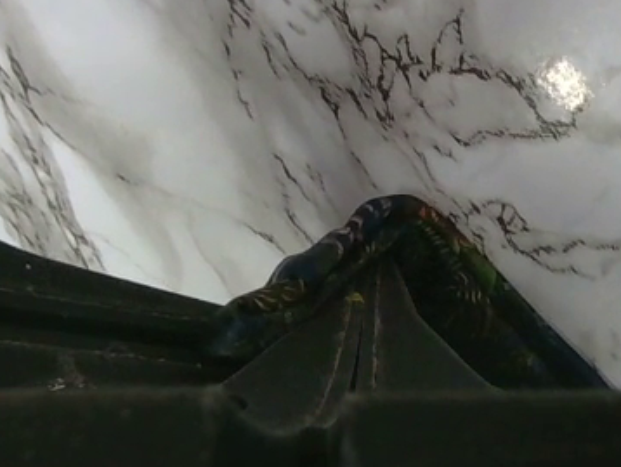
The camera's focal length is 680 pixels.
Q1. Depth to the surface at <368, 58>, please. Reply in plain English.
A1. Around 13.9cm.

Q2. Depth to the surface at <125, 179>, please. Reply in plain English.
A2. Around 20.2cm.

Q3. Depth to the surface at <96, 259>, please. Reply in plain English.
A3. Around 22.6cm.

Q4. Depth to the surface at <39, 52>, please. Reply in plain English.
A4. Around 20.6cm.

